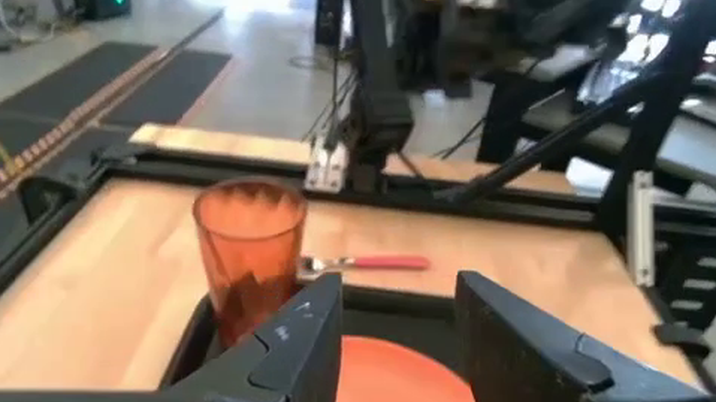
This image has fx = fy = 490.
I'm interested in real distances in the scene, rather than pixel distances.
Query: Between the point at [73, 357] and the point at [667, 368], what's the distance?
Result: 59.4 centimeters
Query: Need depth of the point at [564, 366] from the camera.
Result: 6.2 centimeters
Query: does the camera sit more than 30 centimeters from the point at [667, 368]
Result: yes
Query: How far does the camera sit from the point at [73, 357]?
Result: 43.4 centimeters
